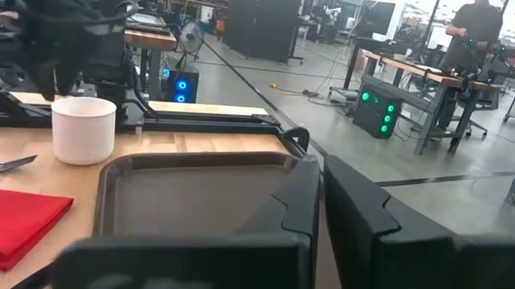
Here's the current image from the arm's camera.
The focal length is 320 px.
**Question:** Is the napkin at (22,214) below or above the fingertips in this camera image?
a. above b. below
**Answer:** b. below

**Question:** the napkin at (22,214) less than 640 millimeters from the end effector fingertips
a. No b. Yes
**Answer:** b. Yes

